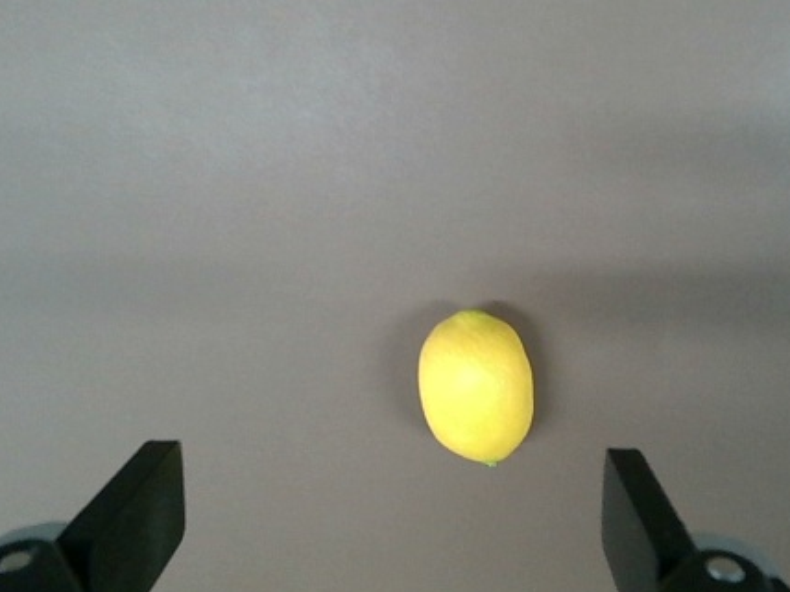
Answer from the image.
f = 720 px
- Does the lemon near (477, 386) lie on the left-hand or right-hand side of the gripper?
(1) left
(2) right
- (2)
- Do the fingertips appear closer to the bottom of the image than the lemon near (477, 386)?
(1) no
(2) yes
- (2)
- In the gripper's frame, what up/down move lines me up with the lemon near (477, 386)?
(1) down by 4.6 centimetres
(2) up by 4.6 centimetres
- (1)
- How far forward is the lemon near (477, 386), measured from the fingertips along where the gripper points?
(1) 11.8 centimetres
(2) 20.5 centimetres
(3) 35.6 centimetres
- (2)
